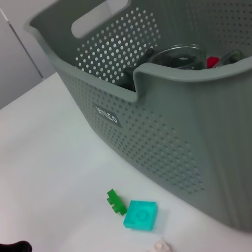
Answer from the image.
Q: Which sits further from the lens, pixel (132, 98) or the teal block @ (140, 214)?
A: The teal block @ (140, 214)
Q: So how far away from us is pixel (156, 167) in this picture?
A: 34.1 cm
Q: Work out whether pixel (96, 131) or pixel (90, 224) is the more distant one.
A: Pixel (96, 131)
Q: For this image, is the camera closer to pixel (191, 110) or not, when compared with pixel (248, 233)?
A: Yes
Q: what depth is pixel (50, 200) at
A: 44.2 cm
